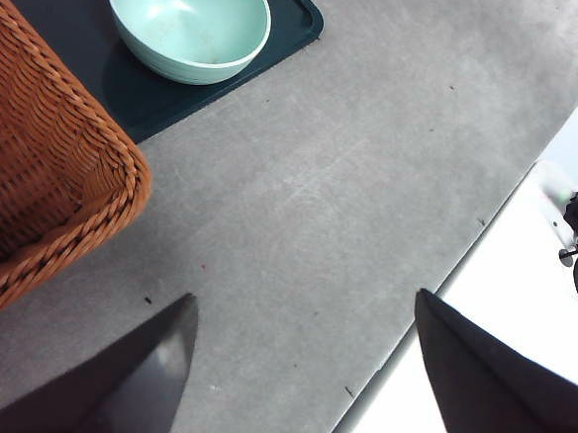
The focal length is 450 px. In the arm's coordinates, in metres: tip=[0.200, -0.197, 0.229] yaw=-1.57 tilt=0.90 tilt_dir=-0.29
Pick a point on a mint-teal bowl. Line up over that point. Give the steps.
Mint-teal bowl: pixel (187, 18)
Where the gripper would land: (203, 382)
Gap right in the image ≈ -0.048 m
Gap up in the image ≈ 0.291 m
Image right, in the arm's axes = (cos(yaw), sin(yaw)) = (cos(-1.57), sin(-1.57)) = (0.001, -1.000)
Image up, in the arm's axes = (-sin(yaw), cos(yaw)) = (1.000, 0.001)
Move = gap right * image right + gap up * image up = -0.048 * (0.001, -1.000) + 0.291 * (1.000, 0.001) = (0.291, 0.048) m
Target = tip + move = (0.200, -0.197) + (0.291, 0.048) = (0.491, -0.149) m
Length of the move = sqrt(0.291^2 + 0.048^2) = 0.295 m
Lined up already (within 0.02 m)? 0.295 >= 0.02, so no
